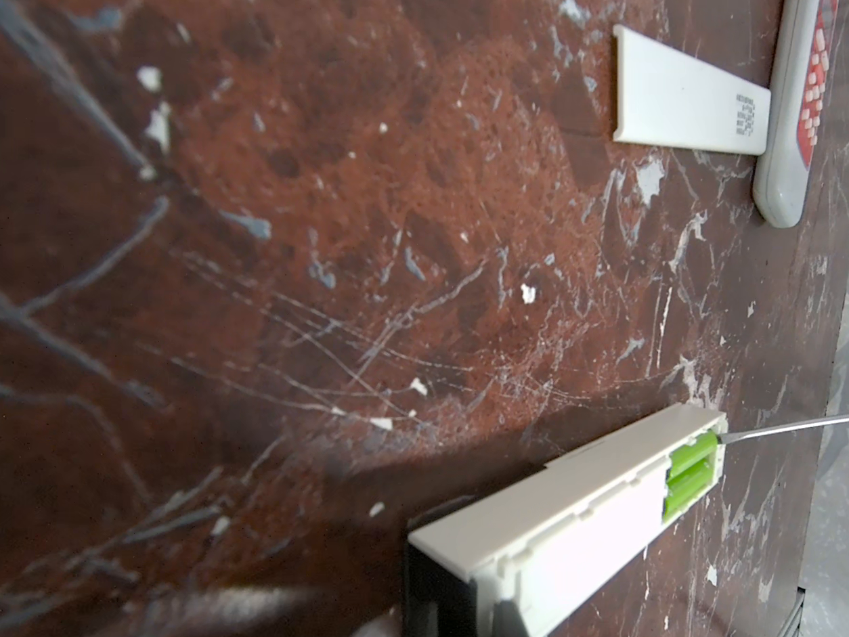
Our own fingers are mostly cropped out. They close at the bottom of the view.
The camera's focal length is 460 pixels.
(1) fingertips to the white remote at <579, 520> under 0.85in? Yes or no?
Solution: no
